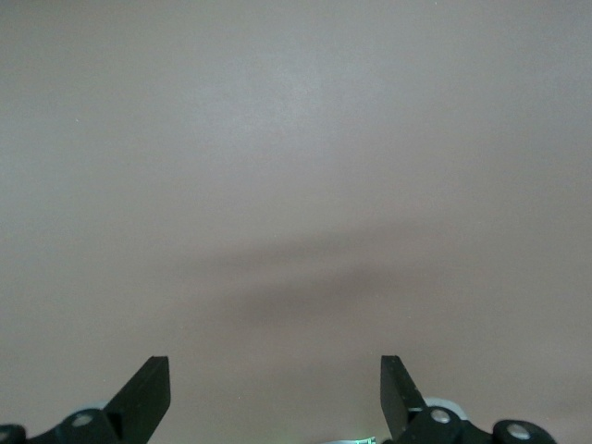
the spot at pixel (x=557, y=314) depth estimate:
62 cm
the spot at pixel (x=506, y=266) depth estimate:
60 cm
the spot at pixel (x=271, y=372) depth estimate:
63 cm
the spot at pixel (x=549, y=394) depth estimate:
65 cm
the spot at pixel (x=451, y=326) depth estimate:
62 cm
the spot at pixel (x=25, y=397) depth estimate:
64 cm
